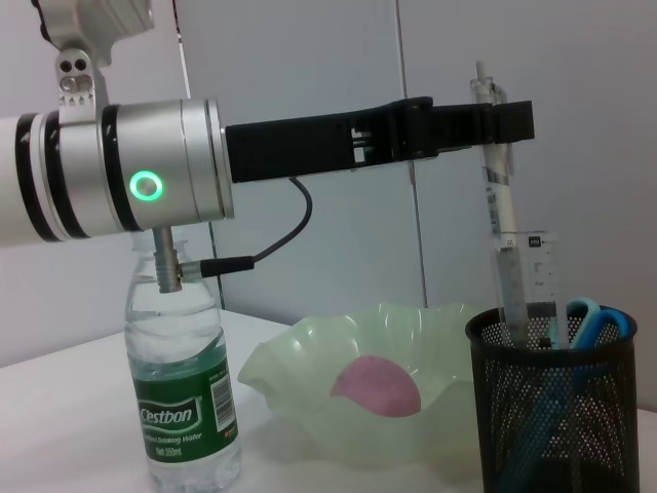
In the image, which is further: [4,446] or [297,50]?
[297,50]

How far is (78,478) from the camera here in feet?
1.44

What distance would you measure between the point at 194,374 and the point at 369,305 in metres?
0.29

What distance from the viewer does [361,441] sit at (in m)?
0.39

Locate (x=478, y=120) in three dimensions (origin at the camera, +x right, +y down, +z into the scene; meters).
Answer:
(0.067, -0.060, 0.292)

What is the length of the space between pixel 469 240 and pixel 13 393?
1.544ft

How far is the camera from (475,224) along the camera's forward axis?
51.1 cm

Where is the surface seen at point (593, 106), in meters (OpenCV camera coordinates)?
(0.172, -0.094, 0.418)

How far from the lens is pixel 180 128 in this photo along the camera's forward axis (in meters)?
0.27

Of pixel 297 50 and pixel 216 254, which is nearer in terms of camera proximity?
pixel 297 50

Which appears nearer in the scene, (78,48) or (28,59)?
(78,48)

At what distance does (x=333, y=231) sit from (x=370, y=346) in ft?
0.53

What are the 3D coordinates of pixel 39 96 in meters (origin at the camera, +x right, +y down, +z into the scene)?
(-0.339, -0.175, 0.721)

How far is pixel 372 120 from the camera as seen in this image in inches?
11.19

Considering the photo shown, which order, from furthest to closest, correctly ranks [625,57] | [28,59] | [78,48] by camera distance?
[28,59]
[625,57]
[78,48]

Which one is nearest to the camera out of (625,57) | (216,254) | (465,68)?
(625,57)

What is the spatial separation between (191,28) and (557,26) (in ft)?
1.68

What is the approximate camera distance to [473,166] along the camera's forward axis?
0.50 m

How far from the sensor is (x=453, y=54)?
0.49 meters

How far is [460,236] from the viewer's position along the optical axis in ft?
1.73

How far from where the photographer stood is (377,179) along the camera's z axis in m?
0.59

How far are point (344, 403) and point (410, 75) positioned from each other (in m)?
0.30

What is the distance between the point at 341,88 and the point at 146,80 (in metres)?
0.32
